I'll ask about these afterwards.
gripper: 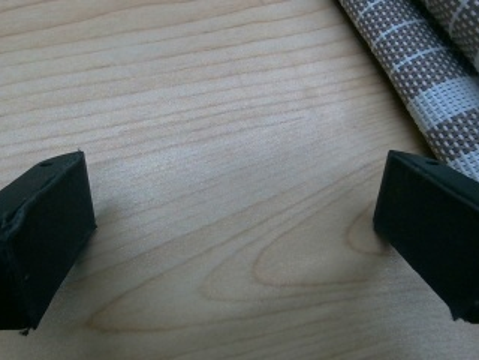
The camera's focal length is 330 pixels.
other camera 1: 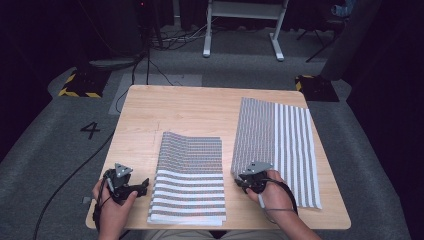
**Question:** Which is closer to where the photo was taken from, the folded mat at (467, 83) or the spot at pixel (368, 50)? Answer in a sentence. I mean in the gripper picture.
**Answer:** The nearer one is the folded mat at (467, 83).

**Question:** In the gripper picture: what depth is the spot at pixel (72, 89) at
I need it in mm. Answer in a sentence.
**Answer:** The depth is 112 mm.

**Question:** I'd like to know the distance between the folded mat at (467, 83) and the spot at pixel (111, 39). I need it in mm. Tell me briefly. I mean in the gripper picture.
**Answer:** Looks like 126 mm.

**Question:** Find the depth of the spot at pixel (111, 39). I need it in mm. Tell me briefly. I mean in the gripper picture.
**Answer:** Around 123 mm.

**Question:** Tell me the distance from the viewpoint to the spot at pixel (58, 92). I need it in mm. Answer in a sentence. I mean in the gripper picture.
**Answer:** I'd say 111 mm.

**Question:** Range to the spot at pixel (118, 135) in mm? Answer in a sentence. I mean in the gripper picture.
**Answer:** It's about 107 mm away.

